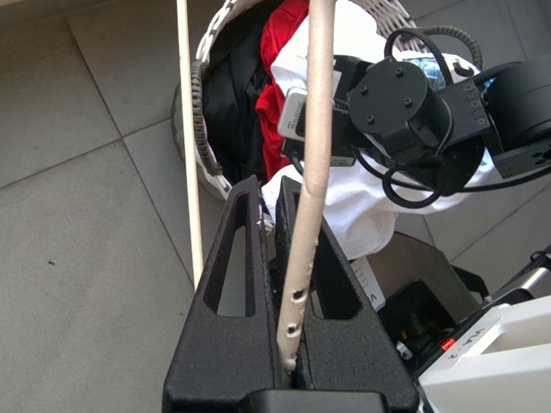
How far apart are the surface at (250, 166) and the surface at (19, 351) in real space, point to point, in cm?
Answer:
Close to 48.3 centimeters.
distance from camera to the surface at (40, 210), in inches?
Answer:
Approximately 26.1 inches.
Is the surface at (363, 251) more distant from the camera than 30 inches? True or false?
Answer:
False.
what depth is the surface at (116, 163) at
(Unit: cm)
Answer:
72.8 centimeters.
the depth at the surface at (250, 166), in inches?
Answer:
Roughly 21.5 inches.
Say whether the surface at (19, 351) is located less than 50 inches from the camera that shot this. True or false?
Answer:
True.
